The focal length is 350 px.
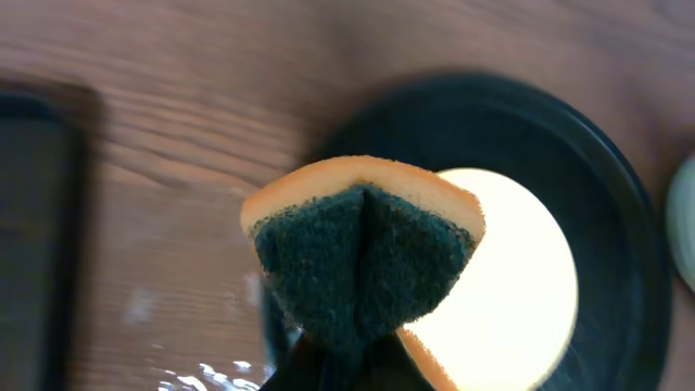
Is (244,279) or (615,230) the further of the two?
(615,230)

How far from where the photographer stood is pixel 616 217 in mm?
333

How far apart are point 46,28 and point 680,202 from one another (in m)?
0.558

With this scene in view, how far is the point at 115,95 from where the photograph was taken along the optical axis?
263 mm

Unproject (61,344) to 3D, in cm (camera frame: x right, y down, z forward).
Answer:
(-19.7, 10.2, 23.8)

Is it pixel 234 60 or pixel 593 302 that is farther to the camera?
pixel 593 302

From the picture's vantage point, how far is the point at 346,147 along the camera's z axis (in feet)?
0.947

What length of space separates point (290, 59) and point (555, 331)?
0.327 meters

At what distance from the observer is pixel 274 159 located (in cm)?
28.1

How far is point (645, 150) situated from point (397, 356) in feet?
1.369

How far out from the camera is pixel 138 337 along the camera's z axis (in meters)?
0.250

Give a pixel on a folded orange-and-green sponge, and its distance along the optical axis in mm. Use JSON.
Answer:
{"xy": [364, 244], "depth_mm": 68}

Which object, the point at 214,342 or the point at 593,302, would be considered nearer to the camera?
the point at 214,342

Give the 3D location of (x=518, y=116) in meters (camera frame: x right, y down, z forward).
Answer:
(0.154, -0.073, 0.322)

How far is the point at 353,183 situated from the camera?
6.8 cm

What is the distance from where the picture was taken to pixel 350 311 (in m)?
0.068

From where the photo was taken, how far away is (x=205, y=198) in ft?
0.879

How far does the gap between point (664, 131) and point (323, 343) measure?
451 millimetres
